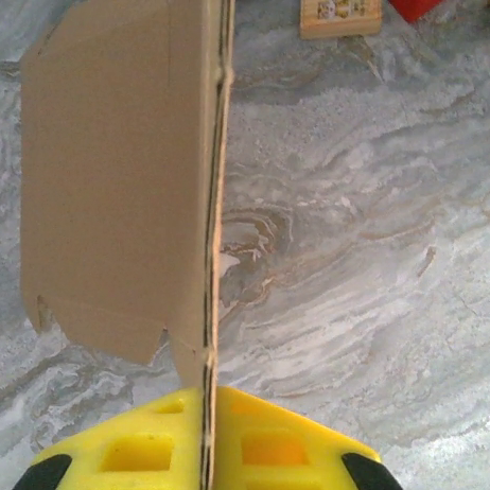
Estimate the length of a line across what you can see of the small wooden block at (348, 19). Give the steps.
Real size ≈ 6.1 cm
Endpoints: (299, 19), (381, 19)
Size in the image = 381 − 299 = 82 px
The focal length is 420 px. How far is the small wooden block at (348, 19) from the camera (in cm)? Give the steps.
Distance from the camera = focal length × real size / size in the image = 420 × 6.1 / 82 = 31.2 cm
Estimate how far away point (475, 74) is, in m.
0.305
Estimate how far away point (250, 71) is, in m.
0.346
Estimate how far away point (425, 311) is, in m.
0.295
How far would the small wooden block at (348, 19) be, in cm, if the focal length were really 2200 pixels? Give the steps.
Distance from the camera = focal length × real size / size in the image = 2200 × 6.1 / 82 = 163.7 cm
